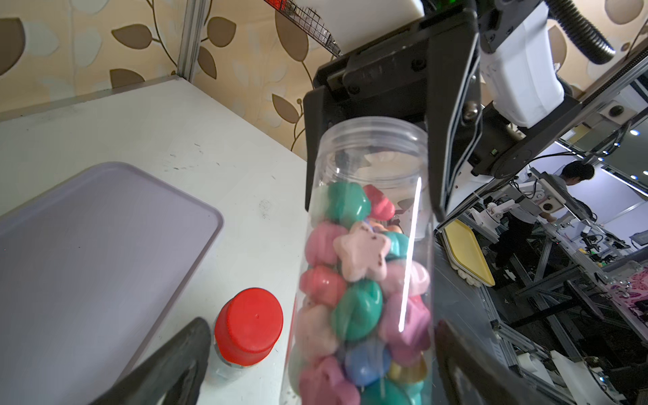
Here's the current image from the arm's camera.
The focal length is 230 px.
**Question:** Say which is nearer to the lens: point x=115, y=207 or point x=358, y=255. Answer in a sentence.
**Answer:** That's point x=358, y=255.

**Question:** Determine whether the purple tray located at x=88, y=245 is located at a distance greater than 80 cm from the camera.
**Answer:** No

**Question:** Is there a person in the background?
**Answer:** Yes, a person with dark hair is in the background on the right.

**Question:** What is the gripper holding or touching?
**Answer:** The black gripper at the top appears to be holding a clear jar filled with colourful pieces.

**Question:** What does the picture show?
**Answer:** A robot gripper's view of a white table with a greyish-purple tray, a red-capped container and a clear jar of colourful pieces, with a person and equipment in the background.

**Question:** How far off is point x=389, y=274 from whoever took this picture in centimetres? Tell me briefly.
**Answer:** Maybe 9.5 cm.

